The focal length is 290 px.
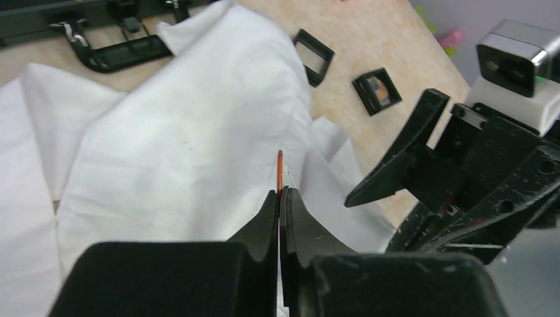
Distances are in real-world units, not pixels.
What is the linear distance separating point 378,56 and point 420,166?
0.35 metres

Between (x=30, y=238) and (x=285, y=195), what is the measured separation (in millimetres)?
267

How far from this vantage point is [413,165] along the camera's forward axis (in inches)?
10.31

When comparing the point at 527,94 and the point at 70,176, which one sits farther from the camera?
the point at 70,176

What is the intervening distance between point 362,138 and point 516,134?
27.3 cm

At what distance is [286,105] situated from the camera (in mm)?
360

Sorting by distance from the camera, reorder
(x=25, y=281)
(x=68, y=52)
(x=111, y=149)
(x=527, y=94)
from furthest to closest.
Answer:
(x=68, y=52)
(x=111, y=149)
(x=25, y=281)
(x=527, y=94)

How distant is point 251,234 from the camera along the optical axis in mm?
88

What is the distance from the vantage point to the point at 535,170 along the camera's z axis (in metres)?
0.18

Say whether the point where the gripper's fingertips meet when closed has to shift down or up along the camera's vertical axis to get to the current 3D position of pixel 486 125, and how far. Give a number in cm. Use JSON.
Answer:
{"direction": "up", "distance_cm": 4.4}

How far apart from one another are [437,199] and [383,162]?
6.3cm

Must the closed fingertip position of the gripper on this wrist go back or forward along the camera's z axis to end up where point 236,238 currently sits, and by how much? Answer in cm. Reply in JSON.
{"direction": "back", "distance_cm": 6.4}

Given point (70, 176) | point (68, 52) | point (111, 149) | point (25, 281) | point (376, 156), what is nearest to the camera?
point (25, 281)

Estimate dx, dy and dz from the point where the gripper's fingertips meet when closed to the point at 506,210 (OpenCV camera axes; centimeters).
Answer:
(14.6, 1.5, 3.6)

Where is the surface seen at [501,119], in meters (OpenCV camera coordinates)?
(0.156, -0.028, 0.203)

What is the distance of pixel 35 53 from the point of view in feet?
1.01

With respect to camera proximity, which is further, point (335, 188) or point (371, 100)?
point (371, 100)

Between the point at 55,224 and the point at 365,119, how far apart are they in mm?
432

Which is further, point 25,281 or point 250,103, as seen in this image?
point 250,103

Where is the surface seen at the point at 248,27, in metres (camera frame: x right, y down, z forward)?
(-0.046, -0.167, 0.362)

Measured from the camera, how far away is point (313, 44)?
462mm

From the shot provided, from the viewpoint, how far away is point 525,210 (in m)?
0.19

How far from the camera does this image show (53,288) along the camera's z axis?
0.25 meters

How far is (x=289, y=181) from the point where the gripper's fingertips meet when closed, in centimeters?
18.3

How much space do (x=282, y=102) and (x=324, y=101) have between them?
0.12 m

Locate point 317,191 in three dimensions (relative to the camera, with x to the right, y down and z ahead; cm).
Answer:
(3.7, 3.7, 32.4)

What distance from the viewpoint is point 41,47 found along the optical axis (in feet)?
1.02
